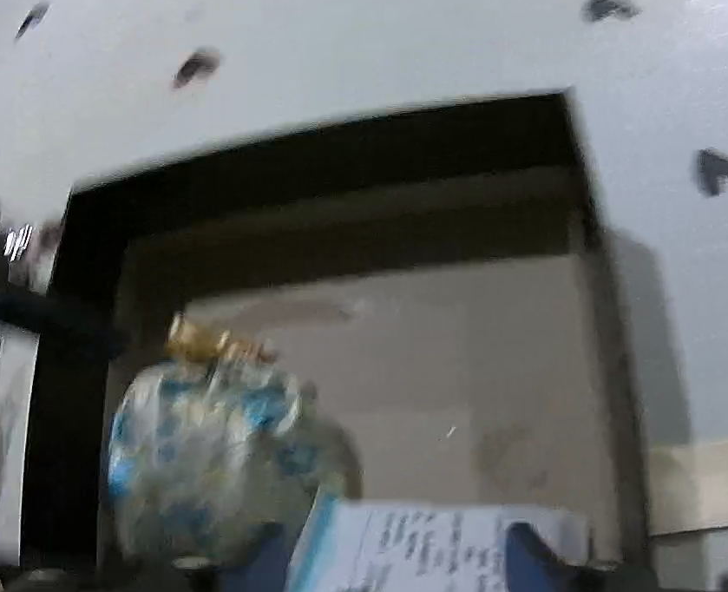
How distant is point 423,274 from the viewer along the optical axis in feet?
0.851

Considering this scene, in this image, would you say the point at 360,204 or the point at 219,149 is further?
the point at 360,204

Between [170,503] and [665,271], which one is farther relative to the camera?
[665,271]

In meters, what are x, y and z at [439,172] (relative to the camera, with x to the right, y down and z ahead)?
(0.028, -0.047, 0.242)

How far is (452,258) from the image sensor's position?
0.849 ft

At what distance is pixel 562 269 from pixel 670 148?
82 millimetres

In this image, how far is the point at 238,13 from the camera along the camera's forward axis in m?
0.371

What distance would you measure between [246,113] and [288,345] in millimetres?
139

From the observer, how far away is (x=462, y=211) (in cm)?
26.3

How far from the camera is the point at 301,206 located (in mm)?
262

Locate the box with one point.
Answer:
(604, 296)

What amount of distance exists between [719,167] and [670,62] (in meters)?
0.066

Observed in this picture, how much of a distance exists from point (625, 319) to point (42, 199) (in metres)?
0.327

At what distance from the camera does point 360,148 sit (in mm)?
232

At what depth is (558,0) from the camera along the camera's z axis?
12.30 inches

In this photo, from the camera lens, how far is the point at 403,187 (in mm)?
251

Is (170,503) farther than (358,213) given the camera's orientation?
No

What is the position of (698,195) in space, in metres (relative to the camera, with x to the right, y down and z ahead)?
(0.141, -0.046, 0.247)
